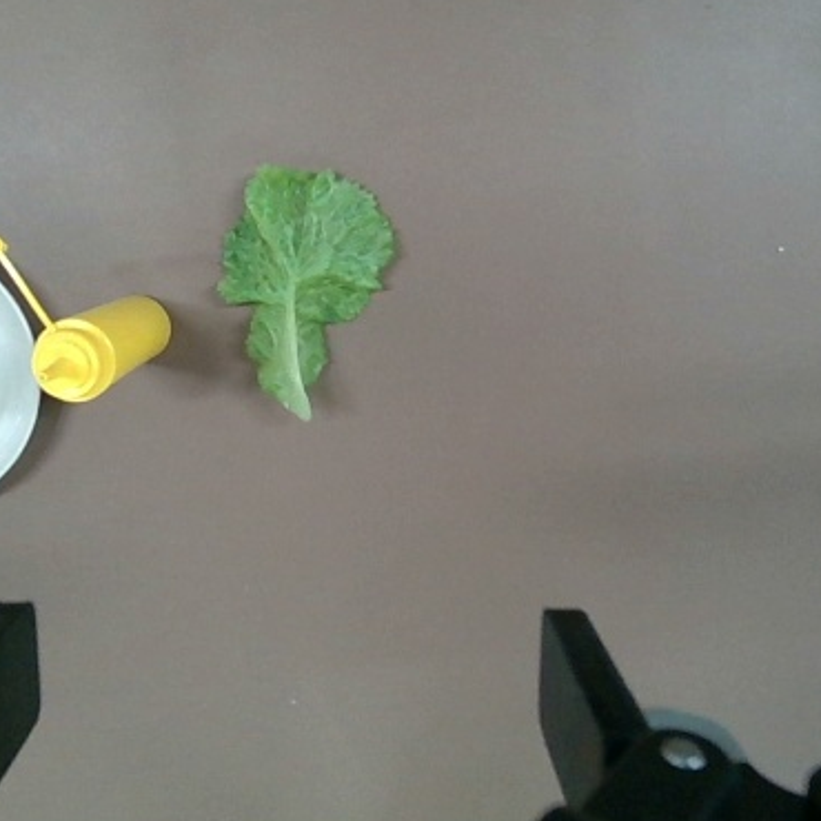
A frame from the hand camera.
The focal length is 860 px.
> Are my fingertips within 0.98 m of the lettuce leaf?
yep
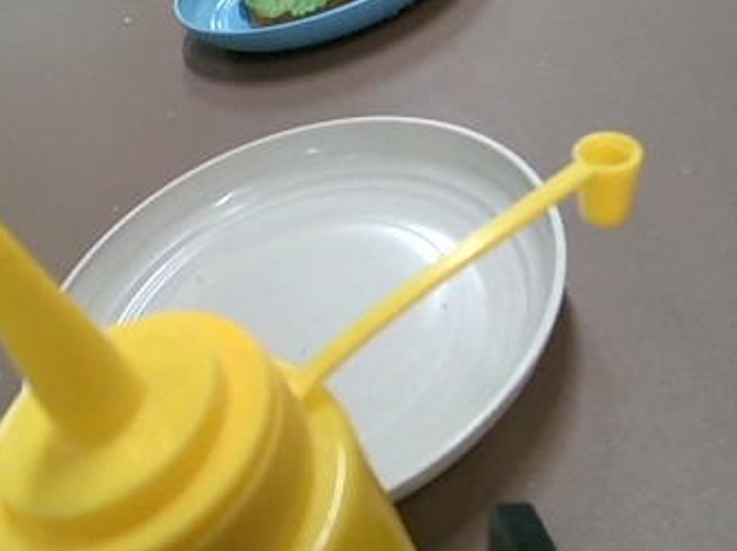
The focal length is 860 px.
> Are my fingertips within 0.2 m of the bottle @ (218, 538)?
yep
